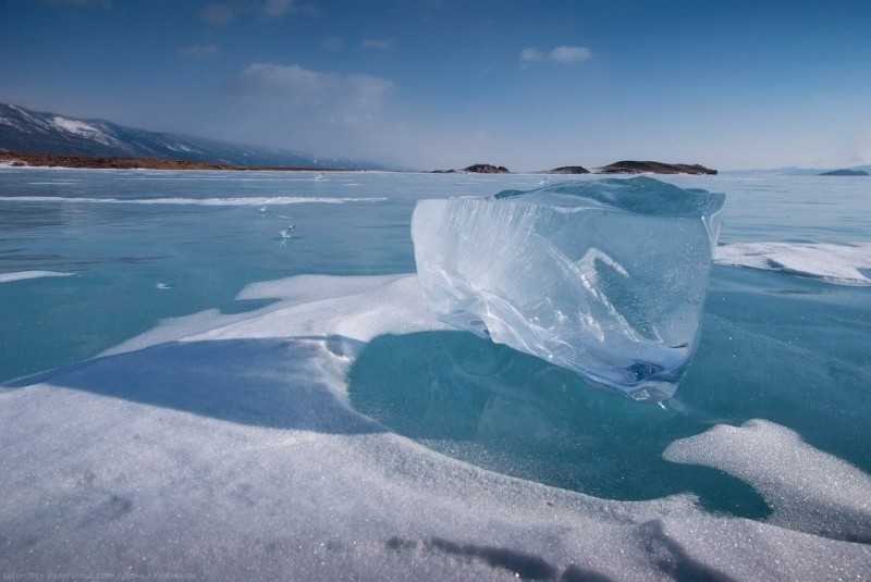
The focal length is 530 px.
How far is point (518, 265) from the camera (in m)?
0.812
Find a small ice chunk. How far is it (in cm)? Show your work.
Position in the image: (577, 274)
Edge pixels: (416, 250), (703, 294)
Size in pixels = √((703 - 416)² + (294 - 250)²) = 290 px
Real size ≈ 42.0 cm
Distance from the camera = focal length · real size / size in pixels = 530 · 42.0 / 290 = 76.8 cm
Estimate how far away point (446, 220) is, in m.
0.915
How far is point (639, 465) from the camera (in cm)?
56.3
